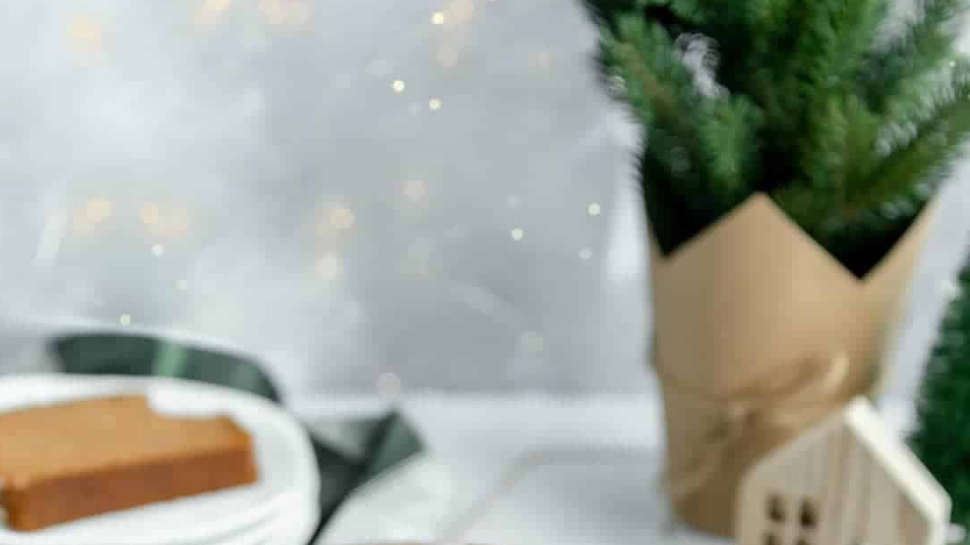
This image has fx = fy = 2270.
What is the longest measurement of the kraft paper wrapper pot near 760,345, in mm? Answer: Maybe 153 mm.
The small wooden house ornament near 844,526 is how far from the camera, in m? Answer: Somewhere near 0.864 m.
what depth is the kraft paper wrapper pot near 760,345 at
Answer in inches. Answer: Somewhere near 34.6 in.
